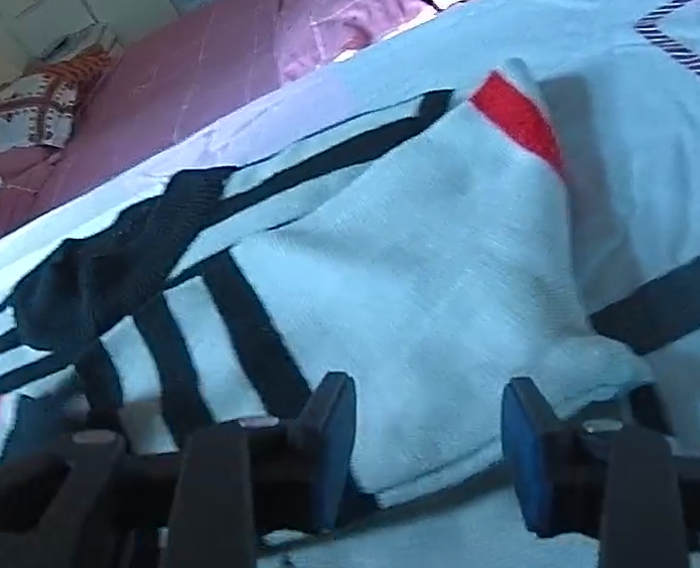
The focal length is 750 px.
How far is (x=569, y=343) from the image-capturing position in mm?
204

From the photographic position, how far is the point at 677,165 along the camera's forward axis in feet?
0.858

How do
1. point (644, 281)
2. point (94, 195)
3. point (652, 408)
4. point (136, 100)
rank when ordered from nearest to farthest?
point (652, 408)
point (644, 281)
point (94, 195)
point (136, 100)

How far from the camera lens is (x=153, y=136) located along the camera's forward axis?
140.4 cm

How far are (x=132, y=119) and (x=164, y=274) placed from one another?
1.282 m

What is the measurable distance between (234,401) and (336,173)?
0.127 metres

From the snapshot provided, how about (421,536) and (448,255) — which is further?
(448,255)

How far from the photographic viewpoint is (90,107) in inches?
69.44

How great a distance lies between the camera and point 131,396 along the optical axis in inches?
12.10

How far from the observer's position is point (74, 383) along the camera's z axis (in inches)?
13.03

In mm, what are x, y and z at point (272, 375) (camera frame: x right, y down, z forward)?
(-29, 33, 274)

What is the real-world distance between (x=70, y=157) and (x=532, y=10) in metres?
1.351

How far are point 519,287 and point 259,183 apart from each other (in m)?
0.188

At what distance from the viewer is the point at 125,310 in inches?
14.42

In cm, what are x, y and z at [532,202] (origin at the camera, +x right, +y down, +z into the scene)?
(6.5, -2.9, 26.4)

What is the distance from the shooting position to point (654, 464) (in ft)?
0.272

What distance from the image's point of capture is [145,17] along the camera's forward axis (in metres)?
2.471

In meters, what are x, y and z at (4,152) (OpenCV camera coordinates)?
(-0.822, -0.293, 1.636)

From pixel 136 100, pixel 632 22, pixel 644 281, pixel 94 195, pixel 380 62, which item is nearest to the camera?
pixel 644 281

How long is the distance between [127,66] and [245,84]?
662 millimetres

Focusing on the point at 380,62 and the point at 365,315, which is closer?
the point at 365,315

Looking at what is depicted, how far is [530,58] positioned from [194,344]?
0.215m

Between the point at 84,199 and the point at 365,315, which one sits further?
the point at 84,199
